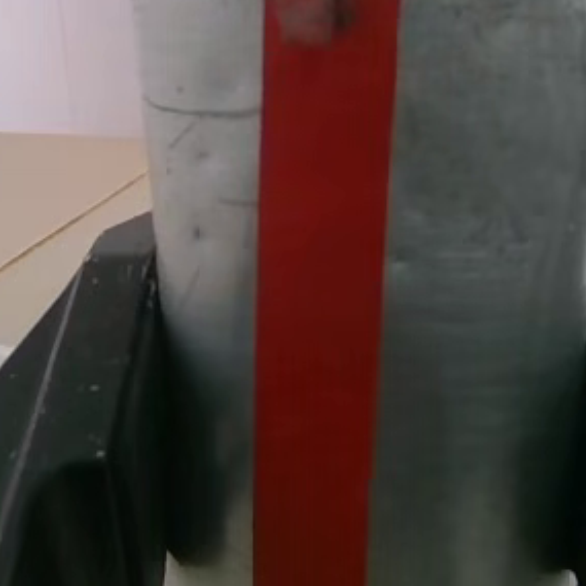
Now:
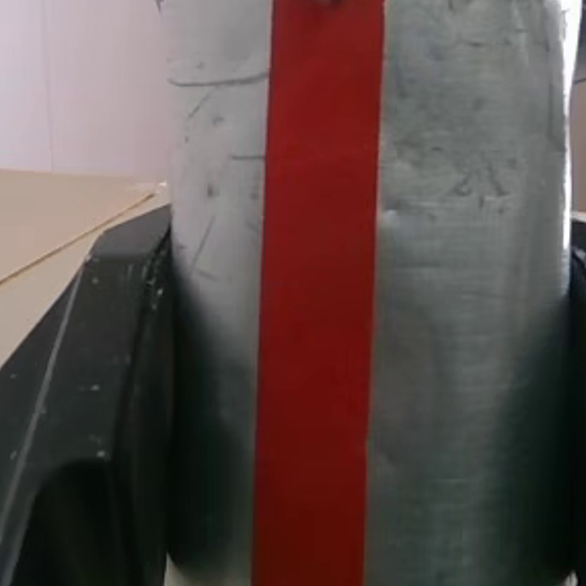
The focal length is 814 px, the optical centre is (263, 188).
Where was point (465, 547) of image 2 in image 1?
moved
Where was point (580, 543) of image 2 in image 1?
on the gripper
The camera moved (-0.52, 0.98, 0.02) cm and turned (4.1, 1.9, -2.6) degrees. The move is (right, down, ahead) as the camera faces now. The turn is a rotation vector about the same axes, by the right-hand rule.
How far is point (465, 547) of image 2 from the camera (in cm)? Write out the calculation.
In image 1: it moved, so can't triangulate
Depth by eye ≈ 6.8 cm
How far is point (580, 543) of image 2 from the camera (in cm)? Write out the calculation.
In image 1: it moves with the camera, so can't triangulate
Depth by eye ≈ 7.1 cm
